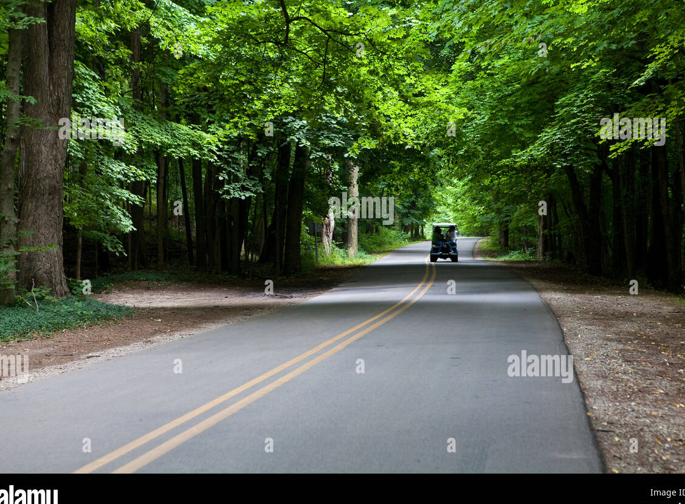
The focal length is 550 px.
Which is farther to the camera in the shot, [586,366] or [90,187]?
[90,187]

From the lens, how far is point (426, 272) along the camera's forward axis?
27.6 m

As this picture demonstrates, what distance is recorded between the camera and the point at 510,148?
2205 cm

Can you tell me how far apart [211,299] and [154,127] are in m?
5.96

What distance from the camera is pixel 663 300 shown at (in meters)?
15.4

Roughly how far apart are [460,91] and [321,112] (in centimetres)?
987

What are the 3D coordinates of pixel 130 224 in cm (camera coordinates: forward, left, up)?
(1804, 682, 89)

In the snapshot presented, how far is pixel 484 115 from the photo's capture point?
2100cm

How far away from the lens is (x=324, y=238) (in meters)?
38.6

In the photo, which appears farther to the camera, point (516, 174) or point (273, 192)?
point (273, 192)

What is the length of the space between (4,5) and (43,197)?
479cm

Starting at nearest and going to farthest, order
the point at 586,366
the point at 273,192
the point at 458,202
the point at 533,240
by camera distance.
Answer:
1. the point at 586,366
2. the point at 273,192
3. the point at 533,240
4. the point at 458,202

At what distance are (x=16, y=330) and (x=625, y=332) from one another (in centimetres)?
1119

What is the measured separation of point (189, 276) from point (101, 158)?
24.5ft

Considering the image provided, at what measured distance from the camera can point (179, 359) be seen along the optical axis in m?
8.36

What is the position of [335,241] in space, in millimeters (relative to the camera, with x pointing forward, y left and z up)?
(51666, 610, 1036)

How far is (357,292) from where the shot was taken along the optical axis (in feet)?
62.9

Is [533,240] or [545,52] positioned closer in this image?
[545,52]

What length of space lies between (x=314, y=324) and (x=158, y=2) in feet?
32.4

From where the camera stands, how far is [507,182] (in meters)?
28.5

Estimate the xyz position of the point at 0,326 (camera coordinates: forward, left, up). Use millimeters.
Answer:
(10312, 6221, -1357)

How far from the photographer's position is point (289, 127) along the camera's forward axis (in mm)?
21411

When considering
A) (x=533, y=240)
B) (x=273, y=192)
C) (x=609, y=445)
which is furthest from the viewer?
(x=533, y=240)
